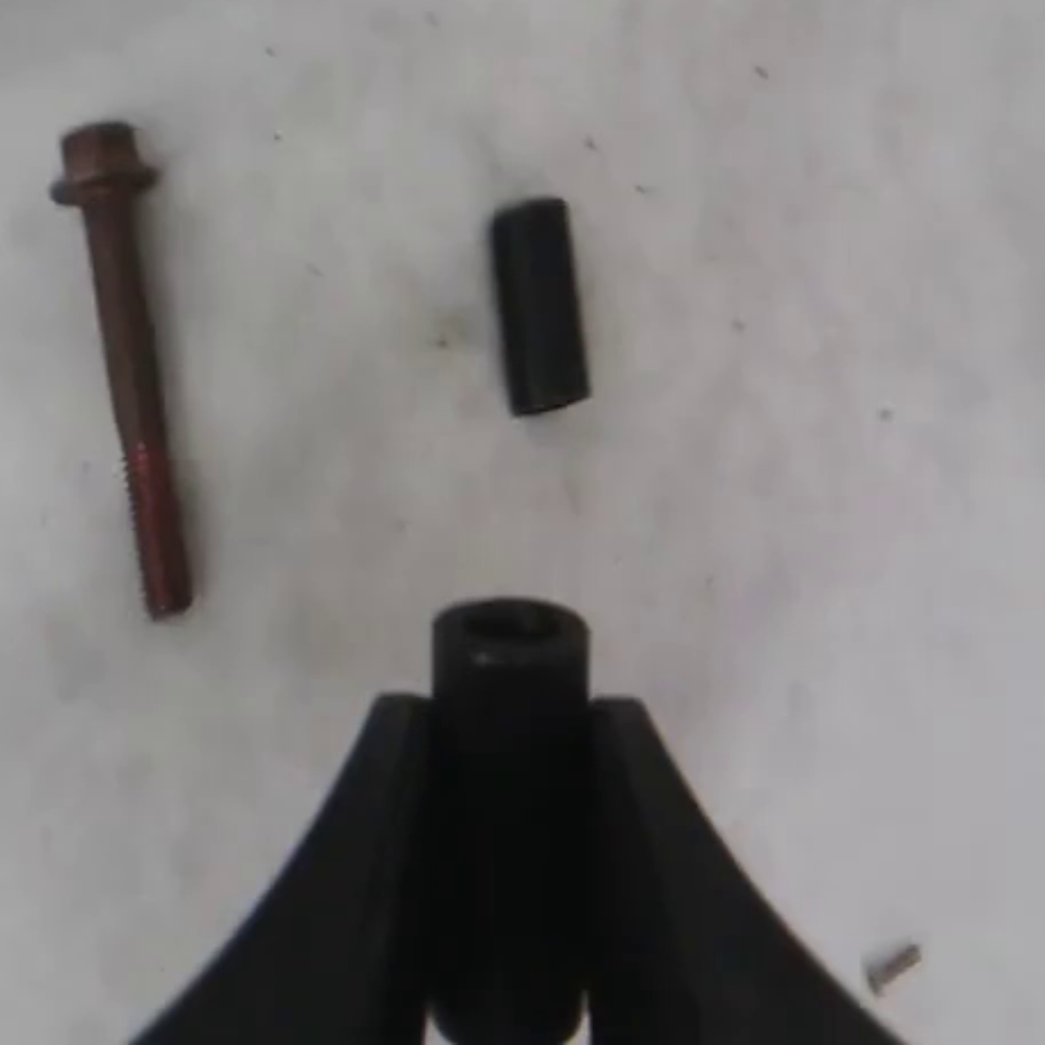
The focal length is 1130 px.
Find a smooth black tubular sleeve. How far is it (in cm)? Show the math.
Pixel: (547, 376)
Opposite edges: (526, 202), (550, 409)
Apparent size = √((550 − 526)² + (409 − 202)²) = 208 px
Real size ≈ 4.2 cm
Depth = focal length × real size ÷ apparent size = 1130 × 4.2 ÷ 208 = 22.8 cm
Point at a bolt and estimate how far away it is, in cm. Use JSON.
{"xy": [106, 177], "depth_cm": 21.2}
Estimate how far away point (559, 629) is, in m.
0.111
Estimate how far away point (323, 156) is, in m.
0.227
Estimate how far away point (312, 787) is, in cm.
23.0
